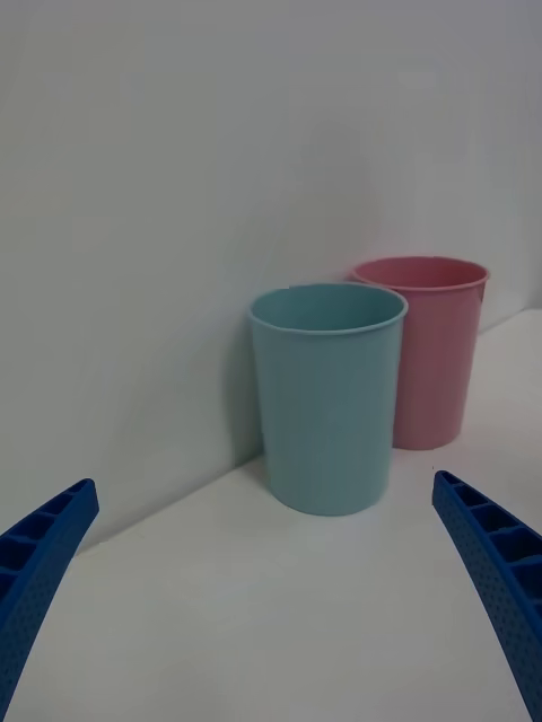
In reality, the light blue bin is 14.3 cm wide.
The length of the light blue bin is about 26.6 cm.
